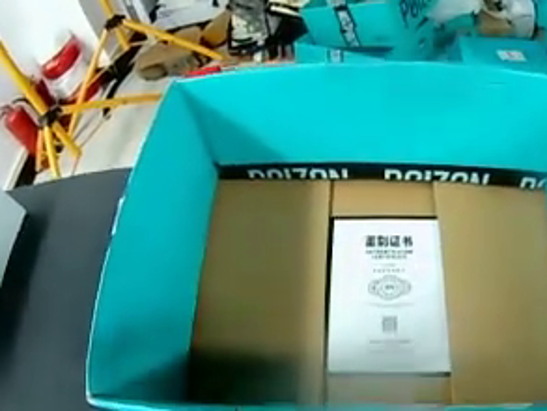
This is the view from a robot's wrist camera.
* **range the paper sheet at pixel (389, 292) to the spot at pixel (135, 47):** 2294 millimeters
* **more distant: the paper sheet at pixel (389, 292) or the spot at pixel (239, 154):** the spot at pixel (239, 154)
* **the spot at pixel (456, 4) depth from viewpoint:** 1243 millimeters
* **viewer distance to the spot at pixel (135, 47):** 2145 millimeters
